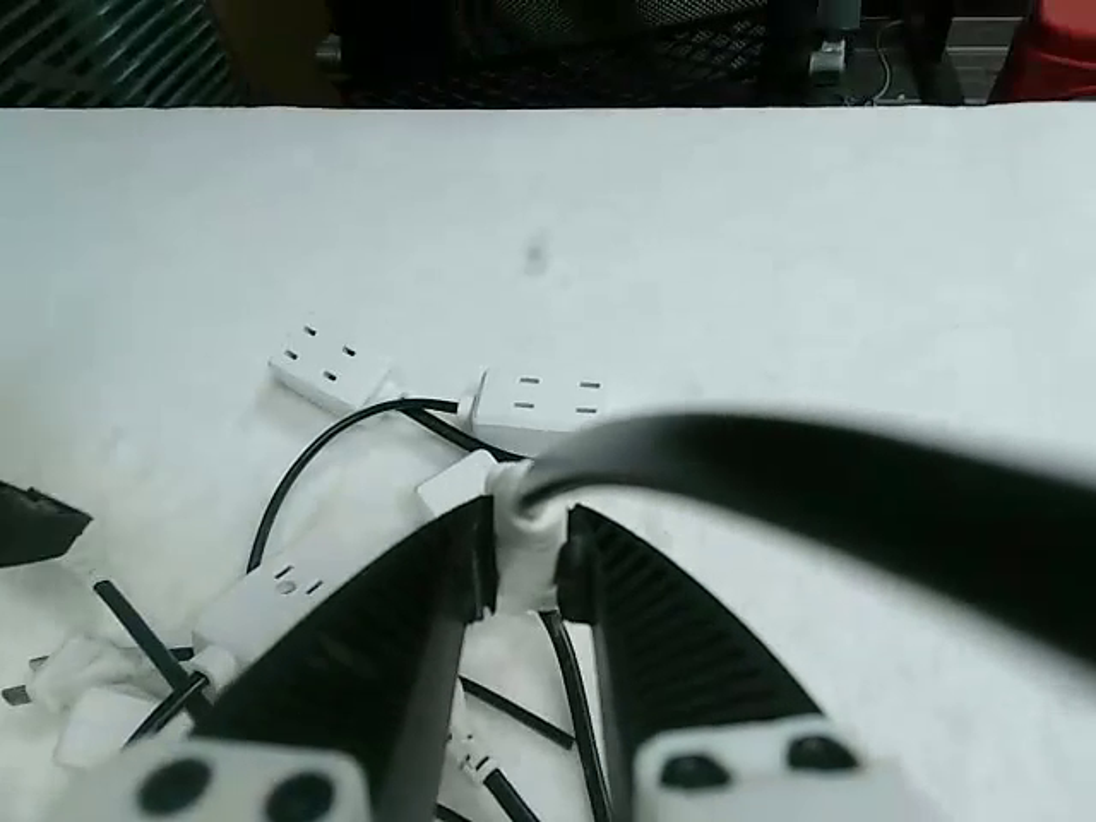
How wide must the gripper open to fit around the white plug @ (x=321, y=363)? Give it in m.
0.029 m.
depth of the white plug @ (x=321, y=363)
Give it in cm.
30.5 cm.
